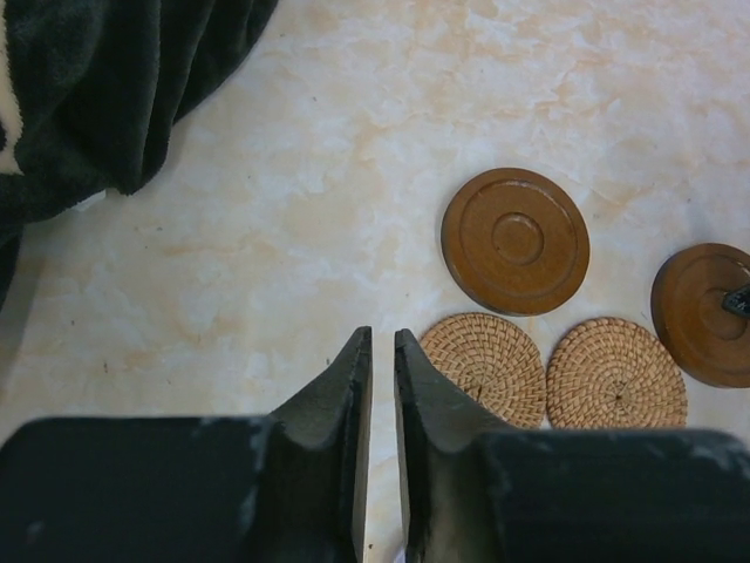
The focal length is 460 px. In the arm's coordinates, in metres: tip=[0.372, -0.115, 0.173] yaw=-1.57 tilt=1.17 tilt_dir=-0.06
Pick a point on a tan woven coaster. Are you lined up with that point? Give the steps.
Tan woven coaster: at (613, 378)
Spot straight below the gripper: (350, 380)
Gap right in the picture ≈ 0.184 m
Gap up in the picture ≈ 0.004 m
Picture right, in the arm's axes = (cos(yaw), sin(yaw)) = (cos(-1.57), sin(-1.57)) = (0.001, -1.000)
Picture up, in the arm's axes = (-sin(yaw), cos(yaw)) = (1.000, 0.001)
Move = gap right × picture right + gap up × picture up = 0.184 × (0.001, -1.000) + 0.004 × (1.000, 0.001) = (0.004, -0.184) m
New position = tip + move = (0.372, -0.115) + (0.004, -0.184) = (0.376, -0.299) m
Distance to move = √(0.004² + (-0.184)²) = 0.184 m
Lined up (within 0.02 m)? 0.184 ≥ 0.02, so no
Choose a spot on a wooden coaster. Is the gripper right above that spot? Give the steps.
Wooden coaster: at (513, 229)
Spot straight below the gripper: (350, 380)
Gap right in the picture ≈ 0.115 m
Gap up in the picture ≈ 0.108 m
Picture right, in the arm's axes = (cos(yaw), sin(yaw)) = (cos(-1.57), sin(-1.57)) = (0.001, -1.000)
Picture up, in the arm's axes = (-sin(yaw), cos(yaw)) = (1.000, 0.001)
Move = gap right × picture right + gap up × picture up = 0.115 × (0.001, -1.000) + 0.108 × (1.000, 0.001) = (0.108, -0.115) m
New position = tip + move = (0.372, -0.115) + (0.108, -0.115) = (0.480, -0.230) m
Distance to move = √(0.108² + (-0.115)²) = 0.158 m
Lined up (within 0.02 m)? 0.158 ≥ 0.02, so no
